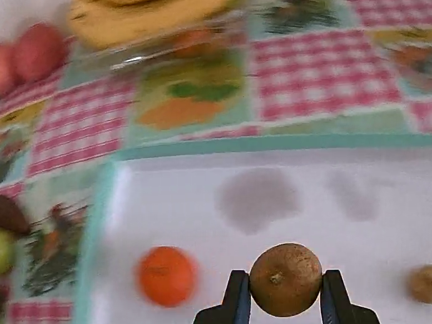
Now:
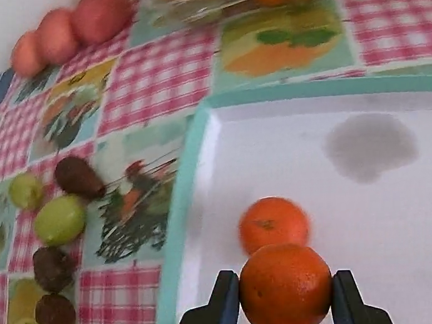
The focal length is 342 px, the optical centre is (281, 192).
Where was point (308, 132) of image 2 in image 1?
[203, 185]
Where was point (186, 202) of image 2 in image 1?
[95, 246]
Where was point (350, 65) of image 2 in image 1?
[247, 121]
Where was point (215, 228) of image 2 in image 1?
[121, 269]
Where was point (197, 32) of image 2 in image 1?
[119, 80]
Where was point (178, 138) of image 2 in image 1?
[93, 186]
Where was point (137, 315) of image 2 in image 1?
out of view
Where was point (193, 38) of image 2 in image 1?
[115, 85]
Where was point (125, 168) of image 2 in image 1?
[49, 209]
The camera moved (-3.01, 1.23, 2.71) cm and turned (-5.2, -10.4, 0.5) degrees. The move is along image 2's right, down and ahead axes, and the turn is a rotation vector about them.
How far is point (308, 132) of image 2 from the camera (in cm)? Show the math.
Same point in image 1: (203, 185)
Lens distortion: small
Corrected for the turn = (203, 185) rotated by (5.2, 10.4, -0.5) degrees = (266, 155)
Shift in x = 266 - 308 = -42 px
Pixels from centre = 266 - 281 = -15 px
Depth = (focal length * move right - pixels from centre * move ahead) / shift = (342 * (-3.01) - (-15) * 2.71) / (-42) = (-1029.42 - (-40.65)) / (-42) = -988.77 / (-42) = 23.5 cm
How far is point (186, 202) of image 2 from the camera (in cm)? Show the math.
Same point in image 1: (95, 246)
Lens distortion: too large to triangulate
Depth by eye: about 21.1 cm
